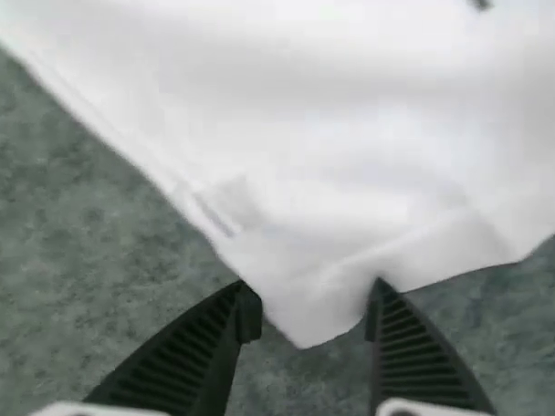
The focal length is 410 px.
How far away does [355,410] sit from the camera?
14.1cm

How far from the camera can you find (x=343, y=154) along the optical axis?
0.335 feet

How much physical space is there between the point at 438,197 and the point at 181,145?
0.07m

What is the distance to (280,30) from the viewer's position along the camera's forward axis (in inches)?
3.60

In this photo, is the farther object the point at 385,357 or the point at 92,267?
the point at 92,267

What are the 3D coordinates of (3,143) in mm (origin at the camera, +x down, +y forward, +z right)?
(-16, 107, -70)

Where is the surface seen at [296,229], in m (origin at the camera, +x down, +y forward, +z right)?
(0.006, 0.111, 0.005)

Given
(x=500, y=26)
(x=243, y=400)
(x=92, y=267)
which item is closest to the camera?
(x=500, y=26)

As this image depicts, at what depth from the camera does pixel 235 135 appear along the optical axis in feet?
0.34

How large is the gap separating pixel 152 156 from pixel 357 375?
9.4 centimetres

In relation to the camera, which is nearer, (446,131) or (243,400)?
(446,131)

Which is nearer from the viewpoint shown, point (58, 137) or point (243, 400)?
point (58, 137)

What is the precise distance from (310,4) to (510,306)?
0.10m

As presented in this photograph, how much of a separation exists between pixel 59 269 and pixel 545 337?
148 mm

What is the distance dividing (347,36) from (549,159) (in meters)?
0.06

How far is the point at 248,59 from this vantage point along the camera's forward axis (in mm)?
94

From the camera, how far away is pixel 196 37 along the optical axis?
9.3 cm

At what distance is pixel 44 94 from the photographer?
0.331 ft

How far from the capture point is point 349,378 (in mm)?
135

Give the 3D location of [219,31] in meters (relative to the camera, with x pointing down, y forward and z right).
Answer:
(-0.039, 0.092, -0.013)

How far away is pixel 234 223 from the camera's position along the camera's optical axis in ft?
0.37

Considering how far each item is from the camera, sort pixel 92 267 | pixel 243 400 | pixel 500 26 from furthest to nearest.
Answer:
pixel 243 400
pixel 92 267
pixel 500 26

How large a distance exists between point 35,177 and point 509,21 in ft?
0.40
